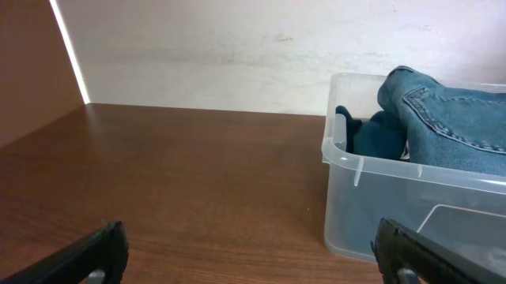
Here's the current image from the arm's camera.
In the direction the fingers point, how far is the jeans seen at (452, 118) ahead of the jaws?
7.3 in

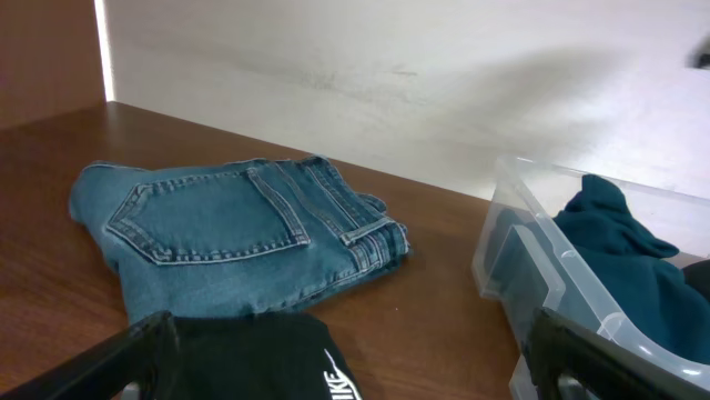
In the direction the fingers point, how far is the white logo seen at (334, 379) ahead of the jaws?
3.4 in

